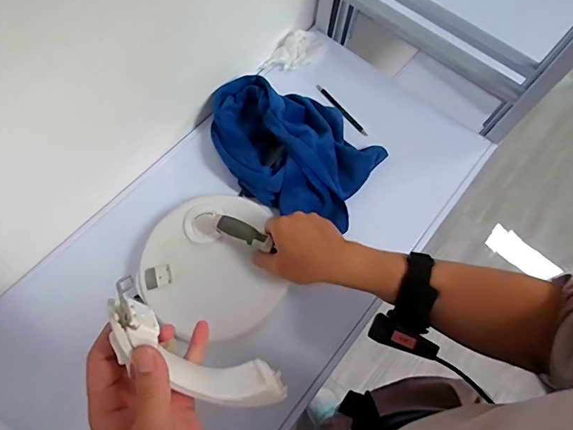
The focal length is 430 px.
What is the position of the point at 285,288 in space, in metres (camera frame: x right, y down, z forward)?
(-0.001, 0.096, 0.583)

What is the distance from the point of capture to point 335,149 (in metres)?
0.688

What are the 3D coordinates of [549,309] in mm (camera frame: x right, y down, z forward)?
(238, 83, 406)

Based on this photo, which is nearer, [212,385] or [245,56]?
[212,385]

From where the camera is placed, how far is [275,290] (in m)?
0.586

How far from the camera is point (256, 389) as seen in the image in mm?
386

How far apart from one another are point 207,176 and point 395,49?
53.6 cm

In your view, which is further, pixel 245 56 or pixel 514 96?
pixel 245 56

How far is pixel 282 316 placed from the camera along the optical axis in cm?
59.0

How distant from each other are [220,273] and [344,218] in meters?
0.202

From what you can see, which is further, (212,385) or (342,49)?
(342,49)

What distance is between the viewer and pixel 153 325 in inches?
12.16

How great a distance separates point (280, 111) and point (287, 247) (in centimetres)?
24.1

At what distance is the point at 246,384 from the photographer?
0.386 metres

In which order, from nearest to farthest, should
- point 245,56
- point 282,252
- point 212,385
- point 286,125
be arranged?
point 212,385, point 282,252, point 286,125, point 245,56

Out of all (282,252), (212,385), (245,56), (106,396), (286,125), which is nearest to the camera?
(106,396)

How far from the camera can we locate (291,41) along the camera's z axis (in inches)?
29.78

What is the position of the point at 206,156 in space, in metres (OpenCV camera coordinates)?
(-0.133, -0.100, 0.700)

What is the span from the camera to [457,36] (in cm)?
70.2

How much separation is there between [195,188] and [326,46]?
373mm

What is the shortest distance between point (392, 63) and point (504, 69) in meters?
0.318

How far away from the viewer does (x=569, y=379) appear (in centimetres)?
37.1

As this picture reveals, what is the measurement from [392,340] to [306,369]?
17.2cm
